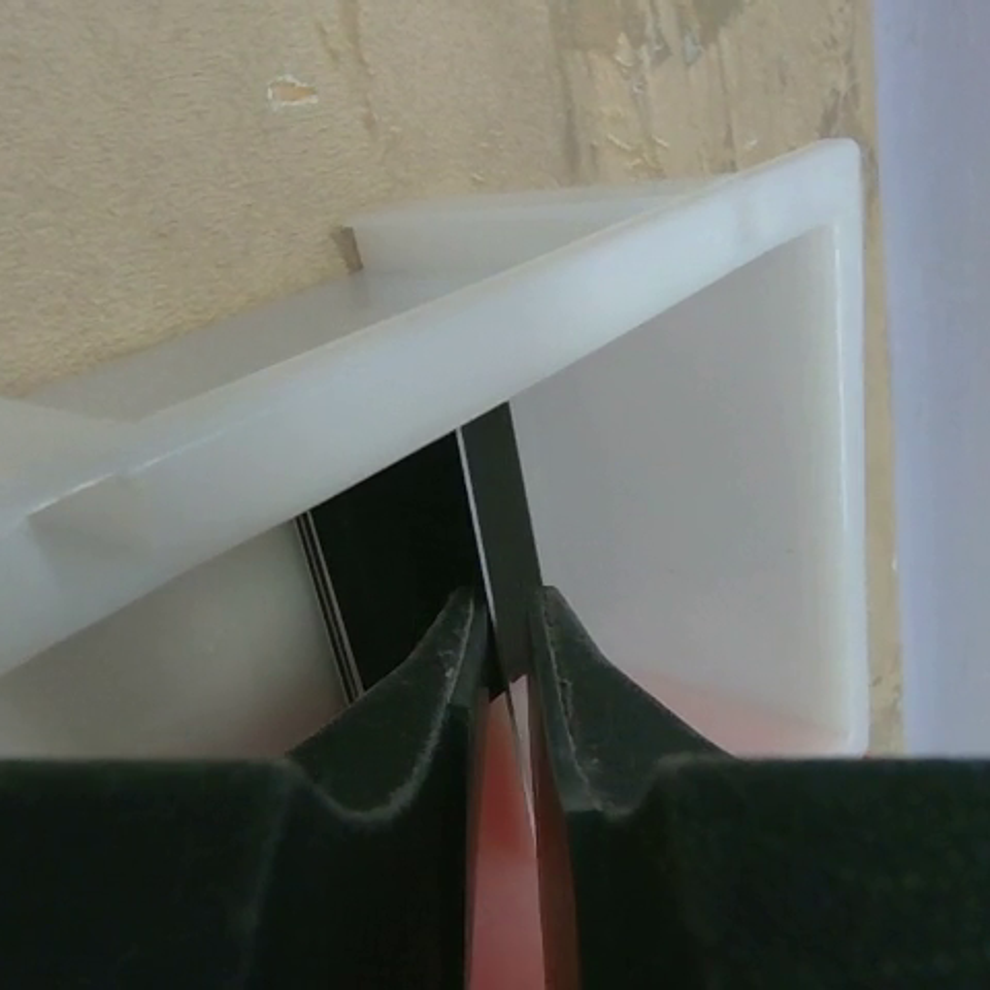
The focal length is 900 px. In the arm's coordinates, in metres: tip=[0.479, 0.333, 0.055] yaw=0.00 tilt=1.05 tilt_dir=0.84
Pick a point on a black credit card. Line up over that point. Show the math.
Black credit card: at (500, 516)
Where the gripper would land: (506, 601)
Error right in the picture ≈ -0.003 m
Error up in the picture ≈ 0.015 m
Picture right, in the arm's axes = (cos(yaw), sin(yaw)) = (cos(0.00), sin(0.00)) = (1.000, 0.000)
Picture up, in the arm's axes = (-sin(yaw), cos(yaw)) = (0.000, 1.000)
Move = error right · picture right + error up · picture up = -0.003 · (1.000, 0.000) + 0.015 · (0.000, 1.000) = (-0.003, 0.015) m
New position = tip + move = (0.479, 0.333) + (-0.003, 0.015) = (0.476, 0.348) m
Distance to move = √((-0.003)² + 0.015²) = 0.015 m
Lined up before the move (within 0.02 m)? 0.015 < 0.02, so yes
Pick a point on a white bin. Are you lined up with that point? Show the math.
White bin: at (244, 403)
Where the gripper would land: (506, 601)
Error right in the picture ≈ -0.066 m
Error up in the picture ≈ 0.039 m
Picture right, in the arm's axes = (cos(yaw), sin(yaw)) = (cos(0.00), sin(0.00)) = (1.000, 0.000)
Picture up, in the arm's axes = (-sin(yaw), cos(yaw)) = (0.000, 1.000)
Move = error right · picture right + error up · picture up = -0.066 · (1.000, 0.000) + 0.039 · (0.000, 1.000) = (-0.066, 0.039) m
New position = tip + move = (0.479, 0.333) + (-0.066, 0.039) = (0.413, 0.372) m
Distance to move = √((-0.066)² + 0.039²) = 0.077 m
Lined up (within 0.02 m)? 0.077 ≥ 0.02, so no
